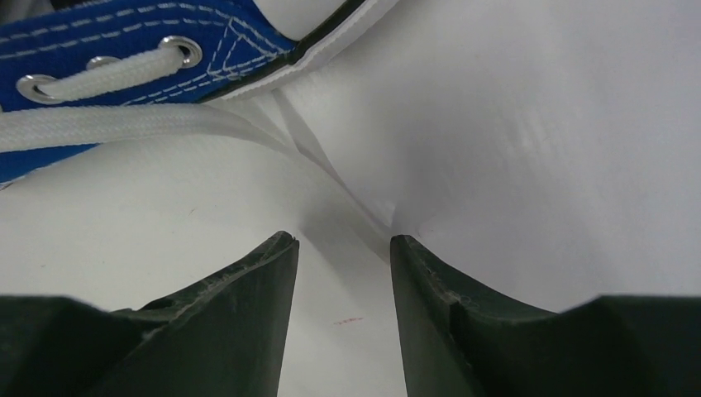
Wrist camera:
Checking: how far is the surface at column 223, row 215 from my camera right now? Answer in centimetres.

16.8

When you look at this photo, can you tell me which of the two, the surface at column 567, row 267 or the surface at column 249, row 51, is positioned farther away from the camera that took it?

surface at column 567, row 267

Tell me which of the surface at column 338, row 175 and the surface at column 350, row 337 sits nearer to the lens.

surface at column 338, row 175

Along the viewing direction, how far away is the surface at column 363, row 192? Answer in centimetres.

15.0

